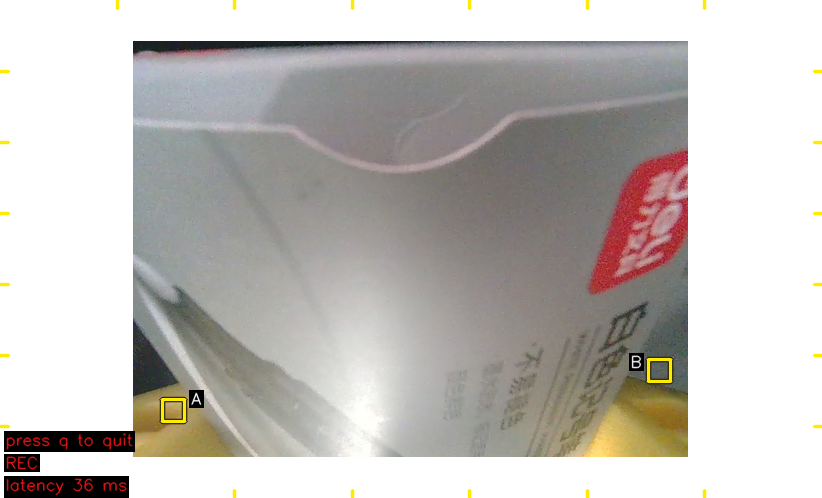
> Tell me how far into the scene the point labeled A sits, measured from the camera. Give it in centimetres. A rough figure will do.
5
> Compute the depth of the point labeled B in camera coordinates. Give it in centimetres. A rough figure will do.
19
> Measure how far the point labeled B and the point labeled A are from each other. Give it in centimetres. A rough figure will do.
23
